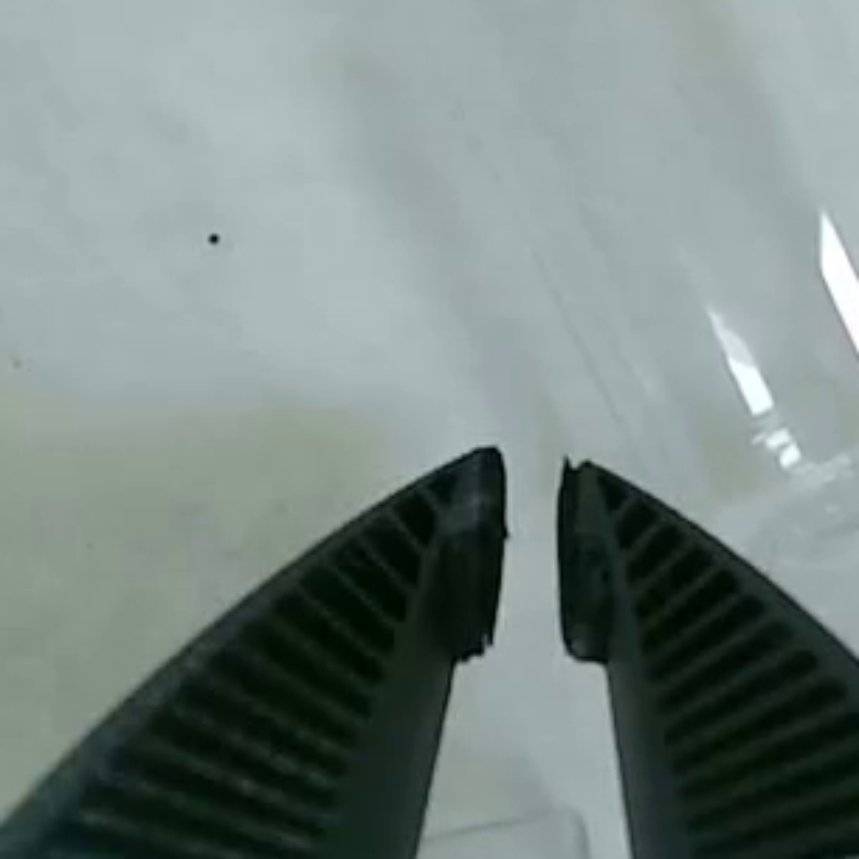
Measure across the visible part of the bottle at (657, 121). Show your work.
Physical size ≈ 4.7 cm
Opposite edges: (498, 200), (842, 31)
Size in the image = √((842 - 498)² + (200 - 31)²) = 383 px
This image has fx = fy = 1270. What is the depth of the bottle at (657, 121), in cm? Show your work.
Depth = focal length × physical size / size in the image = 1270 × 4.7 / 383 = 15.6 cm
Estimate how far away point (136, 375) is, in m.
0.152
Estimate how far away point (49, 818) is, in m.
0.084
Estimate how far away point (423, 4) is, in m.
0.151
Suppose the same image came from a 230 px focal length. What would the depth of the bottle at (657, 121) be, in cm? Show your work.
Depth = focal length × physical size / size in the image = 230 × 4.7 / 383 = 2.8 cm
